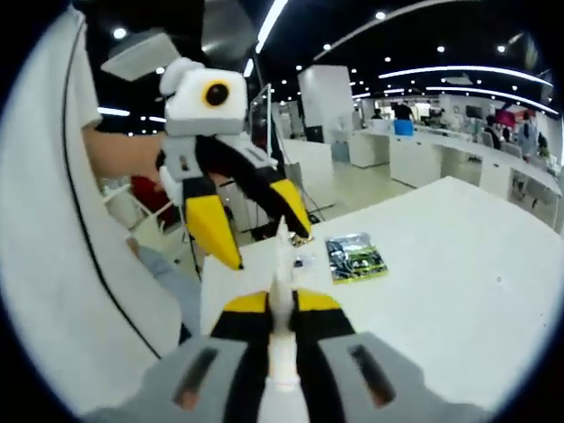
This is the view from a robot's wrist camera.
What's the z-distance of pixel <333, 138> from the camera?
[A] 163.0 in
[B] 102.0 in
[A]

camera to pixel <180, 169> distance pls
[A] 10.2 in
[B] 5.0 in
[B]

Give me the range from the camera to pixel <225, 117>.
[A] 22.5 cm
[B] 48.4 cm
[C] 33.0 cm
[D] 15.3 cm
[D]

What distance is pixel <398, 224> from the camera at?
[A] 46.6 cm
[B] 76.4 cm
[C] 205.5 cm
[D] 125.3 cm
[A]

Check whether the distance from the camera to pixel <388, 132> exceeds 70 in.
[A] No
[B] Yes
[B]

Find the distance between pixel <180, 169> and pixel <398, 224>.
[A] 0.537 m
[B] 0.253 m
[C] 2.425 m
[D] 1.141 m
[A]

